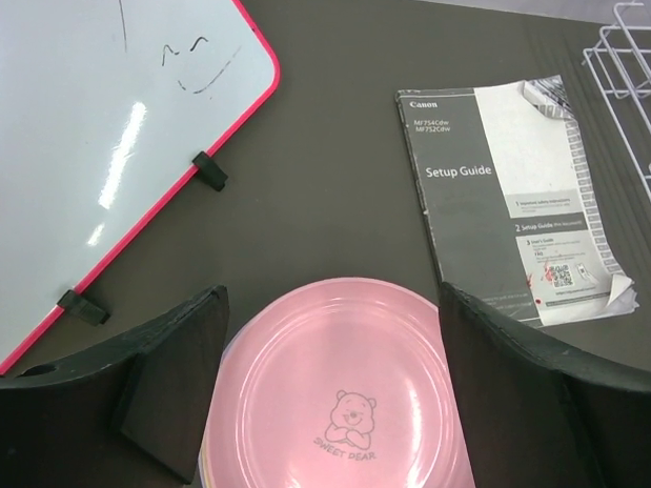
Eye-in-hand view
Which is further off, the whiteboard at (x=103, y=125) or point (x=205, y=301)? whiteboard at (x=103, y=125)
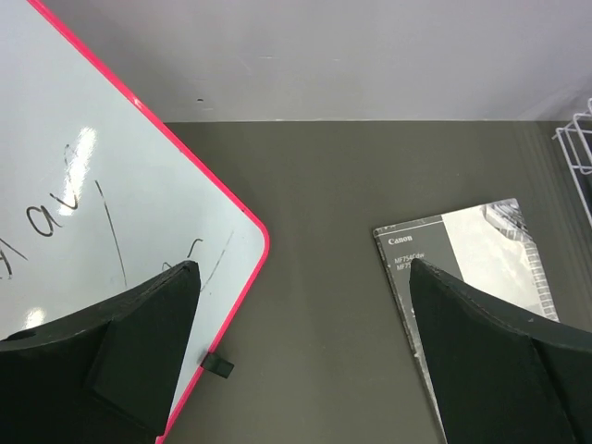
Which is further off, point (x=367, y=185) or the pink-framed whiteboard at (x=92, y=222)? point (x=367, y=185)
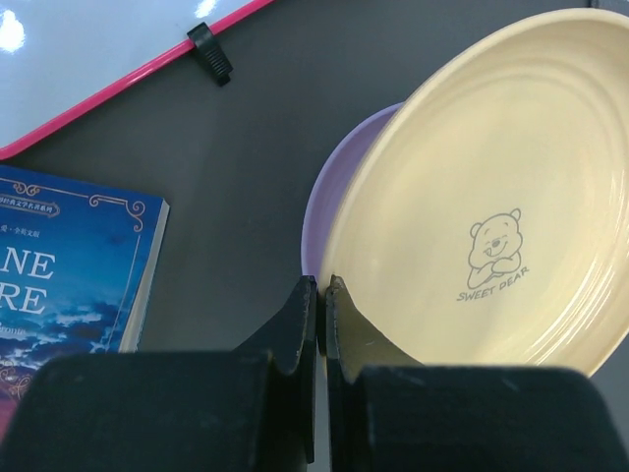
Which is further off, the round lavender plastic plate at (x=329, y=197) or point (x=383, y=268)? round lavender plastic plate at (x=329, y=197)
